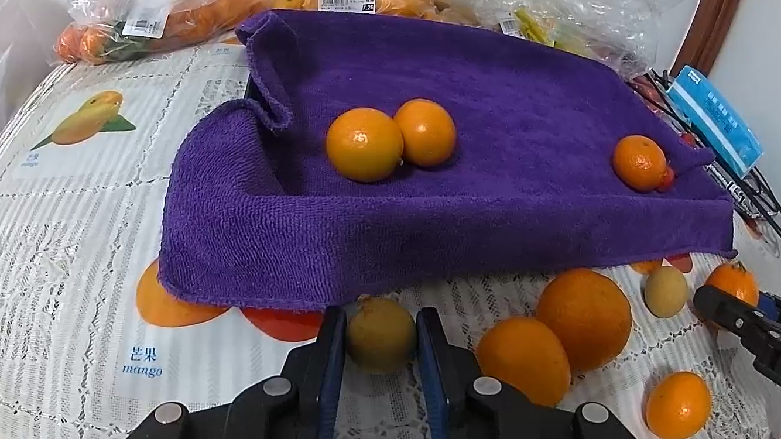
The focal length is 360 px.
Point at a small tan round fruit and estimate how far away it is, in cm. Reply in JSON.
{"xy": [381, 333], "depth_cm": 10.5}
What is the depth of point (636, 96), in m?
0.265
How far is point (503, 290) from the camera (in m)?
0.147
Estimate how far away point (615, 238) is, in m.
0.151
